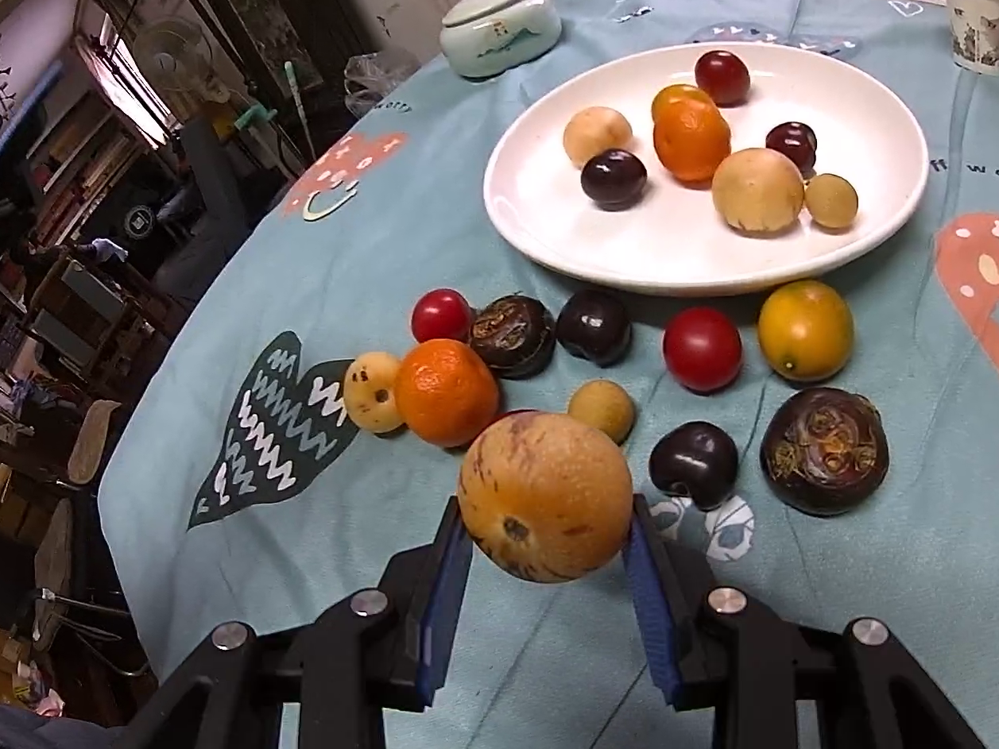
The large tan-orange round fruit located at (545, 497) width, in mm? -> 40mm
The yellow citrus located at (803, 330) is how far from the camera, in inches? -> 6.1in
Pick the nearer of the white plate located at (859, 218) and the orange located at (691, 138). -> the white plate
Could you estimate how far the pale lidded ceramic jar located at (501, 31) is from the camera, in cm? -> 39.6cm
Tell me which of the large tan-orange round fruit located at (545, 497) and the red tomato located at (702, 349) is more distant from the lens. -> the red tomato
